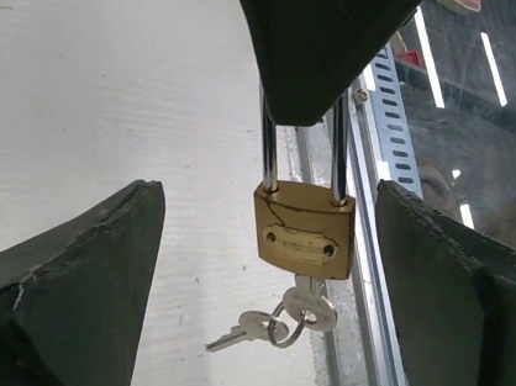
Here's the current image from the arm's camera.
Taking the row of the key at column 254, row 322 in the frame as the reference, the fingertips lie above it.
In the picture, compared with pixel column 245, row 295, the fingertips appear higher.
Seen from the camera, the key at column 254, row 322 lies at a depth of 6.8 inches.
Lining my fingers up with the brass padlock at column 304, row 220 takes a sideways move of 0.4 inches right.
